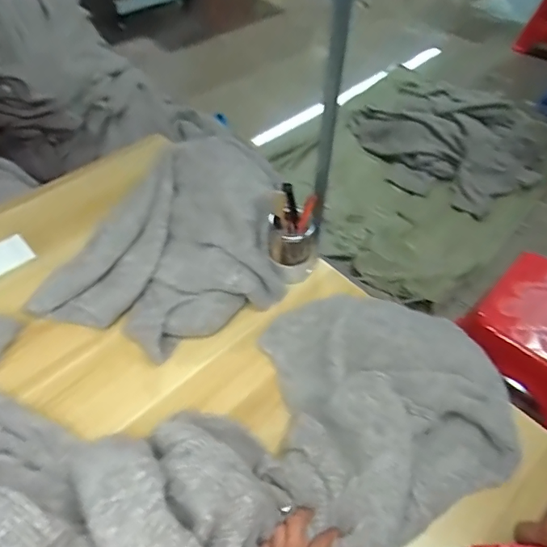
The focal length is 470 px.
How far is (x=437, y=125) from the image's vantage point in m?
2.097

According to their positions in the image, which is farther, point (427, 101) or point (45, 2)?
point (427, 101)

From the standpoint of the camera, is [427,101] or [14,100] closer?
[14,100]

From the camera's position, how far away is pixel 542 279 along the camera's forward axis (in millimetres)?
1124

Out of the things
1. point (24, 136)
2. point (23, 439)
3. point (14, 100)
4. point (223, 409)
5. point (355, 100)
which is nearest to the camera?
point (23, 439)

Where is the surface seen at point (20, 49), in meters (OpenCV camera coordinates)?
(-0.668, -0.591, 1.240)

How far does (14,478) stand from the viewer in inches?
21.19

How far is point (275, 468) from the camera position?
1.870 feet

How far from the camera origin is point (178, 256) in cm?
77.2

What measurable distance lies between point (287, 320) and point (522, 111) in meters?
2.256

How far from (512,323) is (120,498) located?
895 millimetres

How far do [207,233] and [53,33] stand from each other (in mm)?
1034

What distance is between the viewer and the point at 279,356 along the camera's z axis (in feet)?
2.358

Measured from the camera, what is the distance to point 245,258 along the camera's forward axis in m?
0.742

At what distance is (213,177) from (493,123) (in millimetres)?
1822

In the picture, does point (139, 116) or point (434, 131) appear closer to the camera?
point (139, 116)

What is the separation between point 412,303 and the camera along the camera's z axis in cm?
159.9

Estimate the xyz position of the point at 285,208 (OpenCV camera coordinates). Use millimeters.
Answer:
(19, -104, 763)

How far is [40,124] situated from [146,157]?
569 millimetres

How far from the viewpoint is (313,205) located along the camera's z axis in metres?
0.747

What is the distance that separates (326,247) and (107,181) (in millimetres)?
941

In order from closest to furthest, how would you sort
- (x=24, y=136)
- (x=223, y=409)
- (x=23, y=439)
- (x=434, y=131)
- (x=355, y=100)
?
(x=23, y=439)
(x=223, y=409)
(x=24, y=136)
(x=434, y=131)
(x=355, y=100)

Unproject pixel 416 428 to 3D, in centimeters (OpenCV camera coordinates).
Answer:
(18.0, 19.6, 60.4)
